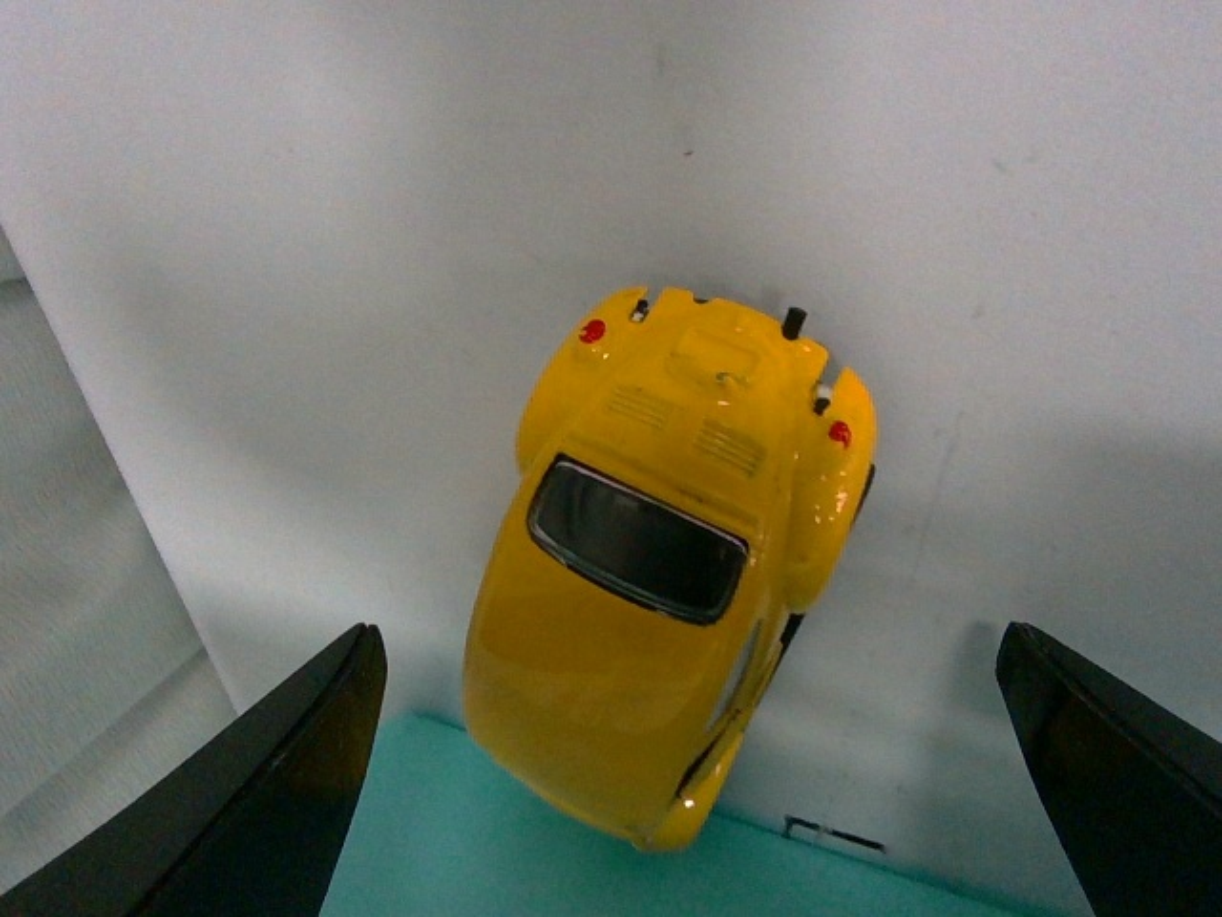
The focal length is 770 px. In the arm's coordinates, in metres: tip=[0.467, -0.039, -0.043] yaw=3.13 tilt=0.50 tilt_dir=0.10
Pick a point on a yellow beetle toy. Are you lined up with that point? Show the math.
Yellow beetle toy: at (673, 562)
Going straight down, the gripper lands at: (677, 630)
Offset right in the picture ≈ 0.004 m
Offset up in the picture ≈ 0.022 m
Picture right, in the arm's axes = (cos(yaw), sin(yaw)) = (cos(3.13), sin(3.13)) = (-1.000, 0.012)
Picture up, in the arm's axes = (-sin(yaw), cos(yaw)) = (-0.012, -1.000)
Move = offset right × picture right + offset up × picture up = 0.004 × (-1.000, 0.012) + 0.022 × (-0.012, -1.000) = (-0.004, -0.022) m
Goal = tip + move = (0.467, -0.039) + (-0.004, -0.022) = (0.463, -0.061) m
Length of the move = √((-0.004)² + (-0.022)²) = 0.022 m
Lined up (within 0.02 m)? 0.022 ≥ 0.02, so no
